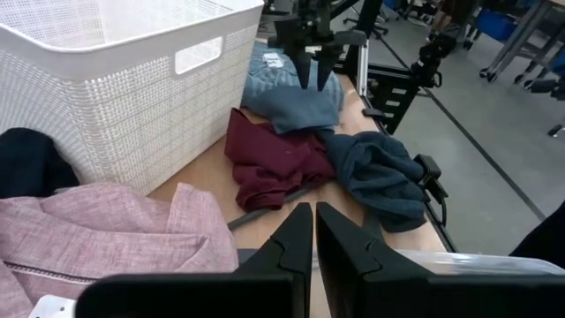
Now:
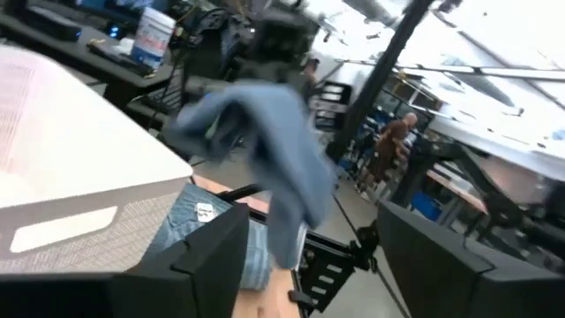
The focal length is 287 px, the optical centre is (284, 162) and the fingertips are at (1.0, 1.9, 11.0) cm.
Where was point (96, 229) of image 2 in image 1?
[213, 58]
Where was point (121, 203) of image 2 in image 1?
[224, 33]
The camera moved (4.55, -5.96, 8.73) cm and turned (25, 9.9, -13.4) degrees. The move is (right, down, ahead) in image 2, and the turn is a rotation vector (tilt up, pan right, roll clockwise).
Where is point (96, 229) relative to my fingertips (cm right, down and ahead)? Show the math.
Same point in image 1: (213, 58)
Lens distortion: small
Corrected for the turn = (213, 58) rotated by (-25, -9.9, 13.4) degrees = (176, 166)
Parallax in x = 176 - 96 = 80 px
Pixels from centre = 176 - 284 = -108 px
Depth = (focal length * move right - pixels from centre * move ahead) / parallax = (287 * 4.55 - (-108) * 8.73) / 80 = (1305.85 - (-942.84)) / 80 = 2248.69 / 80 = 28.1 cm
Right of the camera ~ -18.6 cm
Down from the camera ~ 6.7 cm
From the fingertips = (right, down, depth) - fingertips = (-18.6, 6.7, 28.1) - (1.0, 1.9, 11.0) = (-19.6, 4.8, 17.1) cm
Would the fingertips close on that exact spot? no
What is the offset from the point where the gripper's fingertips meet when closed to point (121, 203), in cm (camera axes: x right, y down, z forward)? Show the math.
Same point in image 1: (224, 33)
Lens distortion: small
Corrected for the turn = (224, 33) rotated by (-25, -9.9, 13.4) degrees = (195, 148)
Parallax in x = 195 - 121 = 74 px
Pixels from centre = 195 - 284 = -89 px
Depth = (focal length * move right - pixels from centre * move ahead) / parallax = (287 * 4.55 - (-89) * 8.73) / 74 = (1305.85 - (-776.97)) / 74 = 2082.82 / 74 = 28.1 cm
Right of the camera ~ -16.1 cm
Down from the camera ~ 4.1 cm
From the fingertips = (right, down, depth) - fingertips = (-16.1, 4.1, 28.1) - (1.0, 1.9, 11.0) = (-17.1, 2.2, 17.1) cm
Would the fingertips close on that exact spot? no
